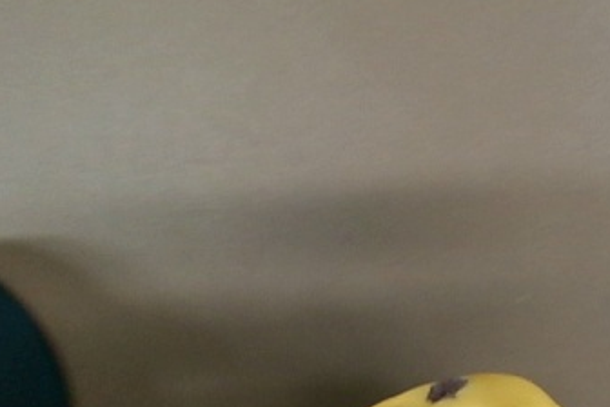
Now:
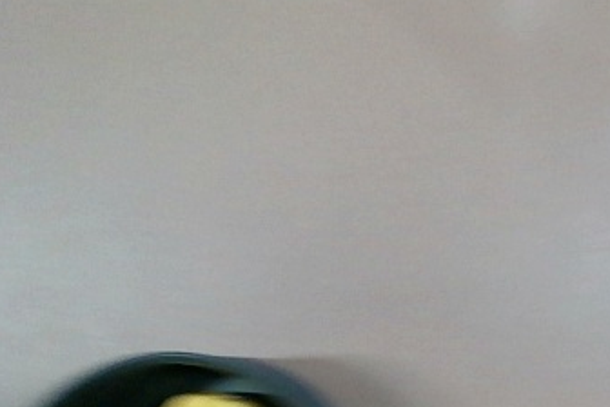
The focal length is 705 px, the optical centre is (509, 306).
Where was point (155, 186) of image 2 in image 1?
out of view
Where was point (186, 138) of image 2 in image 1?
out of view
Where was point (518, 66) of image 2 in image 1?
out of view
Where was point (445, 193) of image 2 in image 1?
[120, 9]
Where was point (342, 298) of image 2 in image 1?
[16, 165]
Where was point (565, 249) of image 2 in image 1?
[288, 83]
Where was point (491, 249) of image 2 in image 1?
[188, 89]
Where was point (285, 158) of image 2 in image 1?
out of view
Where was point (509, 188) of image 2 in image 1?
out of view
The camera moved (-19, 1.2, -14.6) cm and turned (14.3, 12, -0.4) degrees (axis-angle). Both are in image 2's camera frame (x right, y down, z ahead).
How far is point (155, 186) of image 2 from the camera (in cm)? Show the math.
In image 1: out of view, so can't triangulate
Depth ≈ 41.2 cm
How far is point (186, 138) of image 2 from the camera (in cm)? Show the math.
In image 1: out of view, so can't triangulate
Depth ≈ 41.5 cm
